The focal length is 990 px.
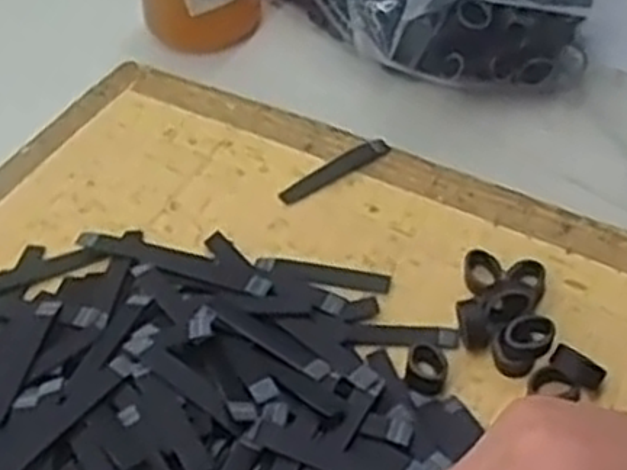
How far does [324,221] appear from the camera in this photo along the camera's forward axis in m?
0.452

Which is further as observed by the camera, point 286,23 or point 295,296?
point 286,23

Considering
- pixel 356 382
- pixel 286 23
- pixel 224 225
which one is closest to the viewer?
pixel 356 382

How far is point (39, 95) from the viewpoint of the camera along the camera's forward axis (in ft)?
1.814

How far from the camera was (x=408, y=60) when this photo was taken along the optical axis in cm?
50.7

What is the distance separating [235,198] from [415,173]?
8.5 centimetres

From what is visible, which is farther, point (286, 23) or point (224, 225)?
point (286, 23)

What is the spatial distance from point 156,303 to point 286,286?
0.178 ft

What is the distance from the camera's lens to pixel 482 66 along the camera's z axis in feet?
1.625

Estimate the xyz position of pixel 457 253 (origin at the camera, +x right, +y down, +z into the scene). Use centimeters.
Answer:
(6.4, 0.8, 43.2)

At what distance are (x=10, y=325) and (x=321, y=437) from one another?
14.1 cm

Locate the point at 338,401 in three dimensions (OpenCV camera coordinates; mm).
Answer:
(10, 61, 377)

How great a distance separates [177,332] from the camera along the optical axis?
0.399 metres

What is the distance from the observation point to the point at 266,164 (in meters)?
0.480

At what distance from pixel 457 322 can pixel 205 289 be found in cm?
10.7

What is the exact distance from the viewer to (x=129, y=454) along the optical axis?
1.180 feet

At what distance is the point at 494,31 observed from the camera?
0.485 meters

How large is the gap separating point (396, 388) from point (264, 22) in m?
0.283

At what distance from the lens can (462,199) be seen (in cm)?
45.3

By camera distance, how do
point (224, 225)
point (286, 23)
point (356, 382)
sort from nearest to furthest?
point (356, 382)
point (224, 225)
point (286, 23)

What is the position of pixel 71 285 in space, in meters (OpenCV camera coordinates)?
(-0.104, 0.021, 0.442)

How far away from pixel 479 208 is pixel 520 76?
89 mm
